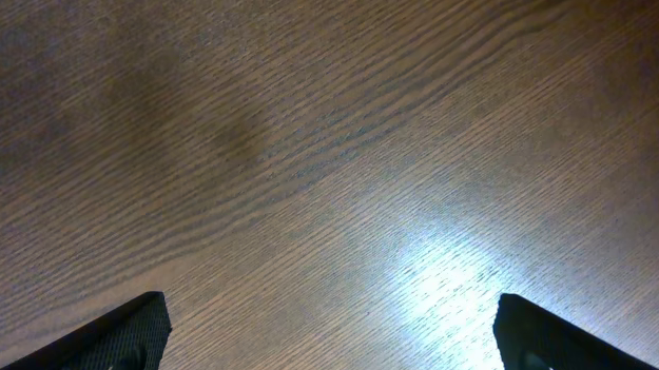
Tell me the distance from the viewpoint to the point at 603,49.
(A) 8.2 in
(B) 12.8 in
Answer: A
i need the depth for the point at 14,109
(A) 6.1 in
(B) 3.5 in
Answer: A
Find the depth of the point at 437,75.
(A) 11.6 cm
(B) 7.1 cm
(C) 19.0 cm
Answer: C
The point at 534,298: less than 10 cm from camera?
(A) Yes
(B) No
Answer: B
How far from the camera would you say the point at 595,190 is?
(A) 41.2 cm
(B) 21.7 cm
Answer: B
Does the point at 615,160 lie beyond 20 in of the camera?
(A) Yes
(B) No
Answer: B
